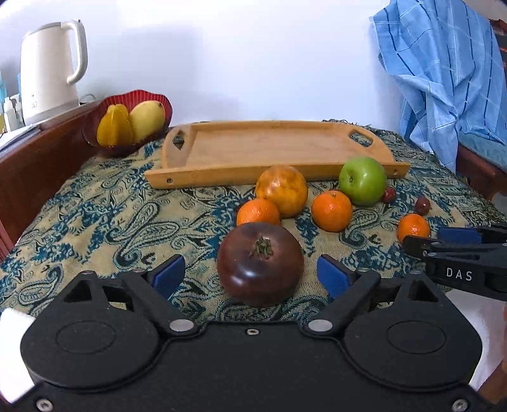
If something struck the paisley cloth near (106, 222) on its right as seen in the photo, would the paisley cloth near (106, 222) move toward the edge or the middle of the frame? Answer: the edge
Splitting the image down the middle and listing items per half, on which half's list, right or left, does the red bowl near (131, 99) appear? Answer: left
